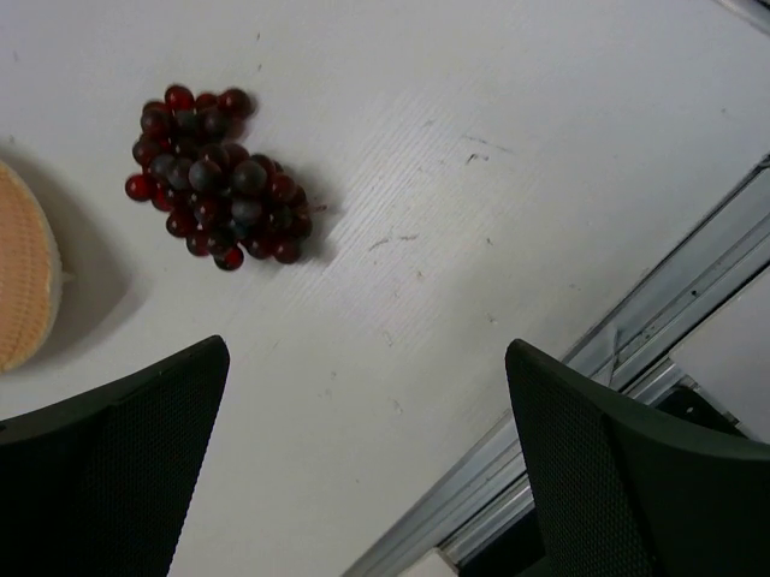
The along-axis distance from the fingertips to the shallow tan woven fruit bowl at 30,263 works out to 18 cm.
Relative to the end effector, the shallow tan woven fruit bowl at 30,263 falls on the left.
